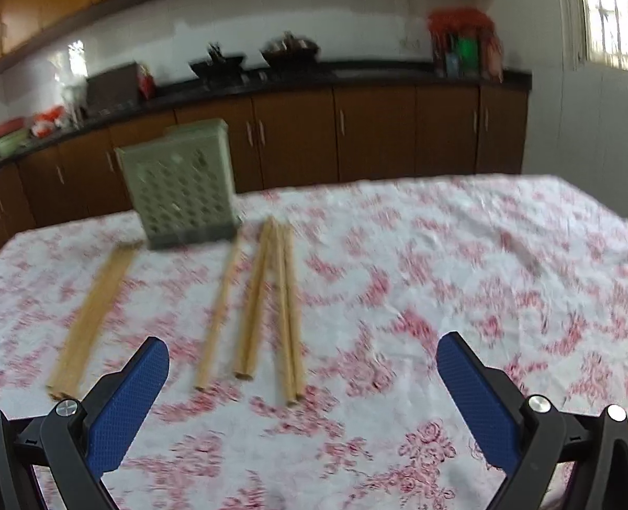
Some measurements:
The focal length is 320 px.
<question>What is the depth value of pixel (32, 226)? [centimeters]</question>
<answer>It's about 144.0 centimetres away.</answer>
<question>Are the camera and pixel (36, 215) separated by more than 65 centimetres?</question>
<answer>Yes.</answer>
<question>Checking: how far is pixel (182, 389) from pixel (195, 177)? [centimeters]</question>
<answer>Close to 24.0 centimetres.</answer>
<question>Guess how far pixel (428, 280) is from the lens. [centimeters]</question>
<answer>Approximately 31.1 centimetres.</answer>
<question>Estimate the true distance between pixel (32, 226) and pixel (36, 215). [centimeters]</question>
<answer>I'd say 7.8 centimetres.</answer>
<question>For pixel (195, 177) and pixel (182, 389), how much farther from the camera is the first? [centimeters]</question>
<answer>Close to 13.6 centimetres.</answer>
